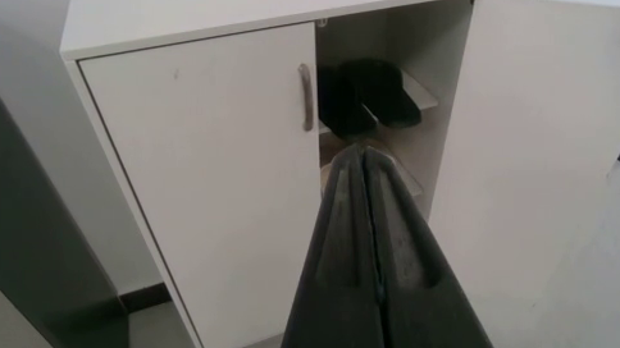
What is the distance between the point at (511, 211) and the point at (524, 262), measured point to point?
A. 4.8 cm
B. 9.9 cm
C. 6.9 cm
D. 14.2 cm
D.
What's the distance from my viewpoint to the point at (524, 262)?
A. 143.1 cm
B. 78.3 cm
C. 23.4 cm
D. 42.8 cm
B.
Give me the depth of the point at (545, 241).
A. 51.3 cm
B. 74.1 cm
B.
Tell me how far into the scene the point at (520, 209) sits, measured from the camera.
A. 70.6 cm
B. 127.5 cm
A.
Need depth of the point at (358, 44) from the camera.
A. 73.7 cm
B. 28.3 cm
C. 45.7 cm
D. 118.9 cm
A.
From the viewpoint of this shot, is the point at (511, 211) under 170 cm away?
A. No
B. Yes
B.
